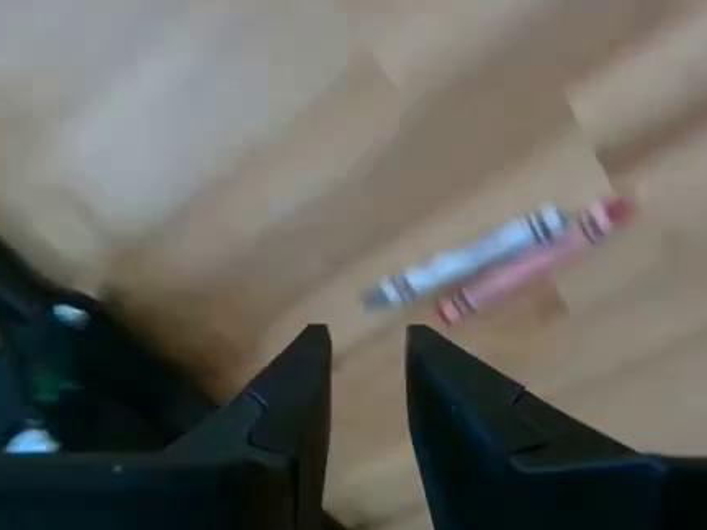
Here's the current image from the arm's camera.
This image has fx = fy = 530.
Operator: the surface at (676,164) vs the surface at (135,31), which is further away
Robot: the surface at (676,164)
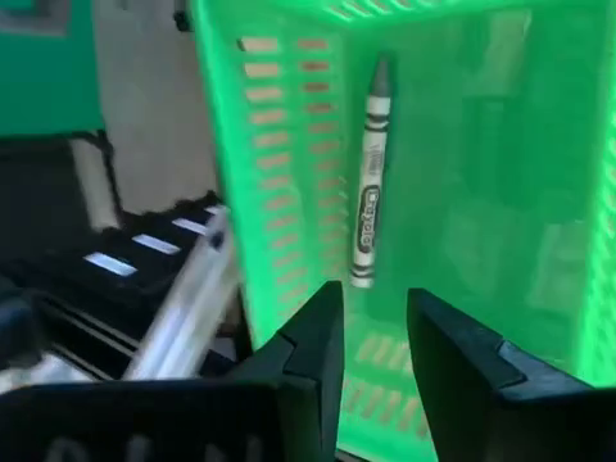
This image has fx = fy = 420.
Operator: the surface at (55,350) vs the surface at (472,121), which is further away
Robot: the surface at (55,350)
